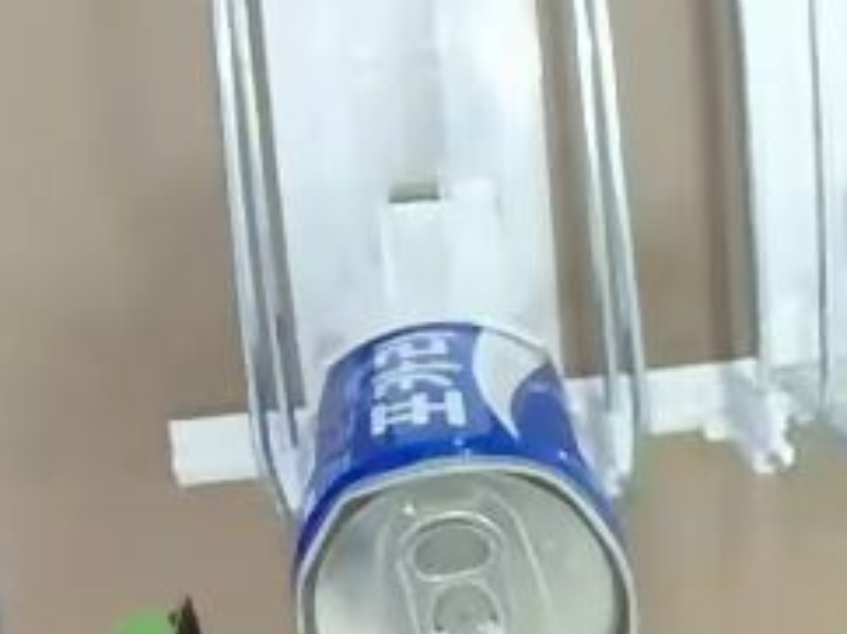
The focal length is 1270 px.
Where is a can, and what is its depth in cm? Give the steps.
Position in the image: (467, 579)
Edges: (299, 544), (621, 544)
Size in the image = 621 - 299 = 322 px
True size ≈ 4.6 cm
Depth = focal length × true size / size in the image = 1270 × 4.6 / 322 = 18.1 cm
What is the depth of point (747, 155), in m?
0.31
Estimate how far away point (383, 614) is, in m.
0.18
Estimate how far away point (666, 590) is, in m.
0.34
